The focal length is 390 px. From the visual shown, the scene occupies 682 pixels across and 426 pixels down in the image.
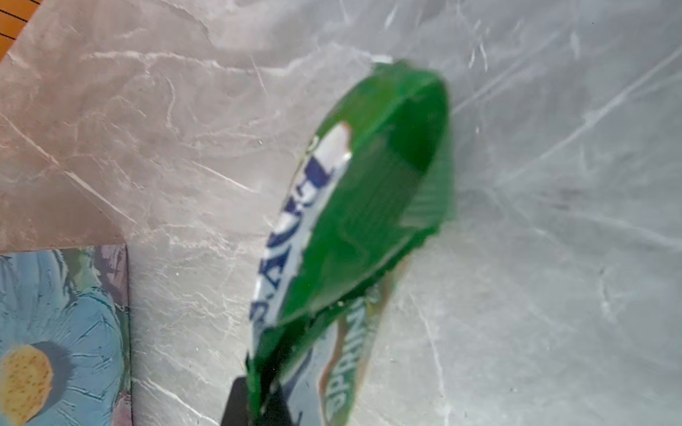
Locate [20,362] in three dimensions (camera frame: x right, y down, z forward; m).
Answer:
(-0.175, 0.078, 0.190)

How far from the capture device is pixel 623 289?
0.603 feet

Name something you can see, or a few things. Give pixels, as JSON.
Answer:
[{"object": "green packet", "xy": [369, 198]}]

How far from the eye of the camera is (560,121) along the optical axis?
0.192m

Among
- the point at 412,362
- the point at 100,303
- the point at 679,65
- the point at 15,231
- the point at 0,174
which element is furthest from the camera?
the point at 0,174

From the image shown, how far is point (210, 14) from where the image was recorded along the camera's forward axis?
0.923ft

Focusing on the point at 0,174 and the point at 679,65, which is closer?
the point at 679,65

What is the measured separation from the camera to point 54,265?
23.2 cm

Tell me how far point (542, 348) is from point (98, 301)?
26.3 centimetres

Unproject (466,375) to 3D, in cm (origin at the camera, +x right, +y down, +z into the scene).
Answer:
(5.4, 6.8, 20.4)

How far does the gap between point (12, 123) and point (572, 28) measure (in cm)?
56.4

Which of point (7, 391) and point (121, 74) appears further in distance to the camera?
point (121, 74)

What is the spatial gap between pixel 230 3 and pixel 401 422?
0.273 meters

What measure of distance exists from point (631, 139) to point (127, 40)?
1.194 ft

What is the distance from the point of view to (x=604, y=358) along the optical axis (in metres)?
0.185

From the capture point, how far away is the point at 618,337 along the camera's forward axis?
0.604ft

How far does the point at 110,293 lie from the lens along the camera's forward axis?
0.273m

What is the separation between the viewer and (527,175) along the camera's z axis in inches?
7.73
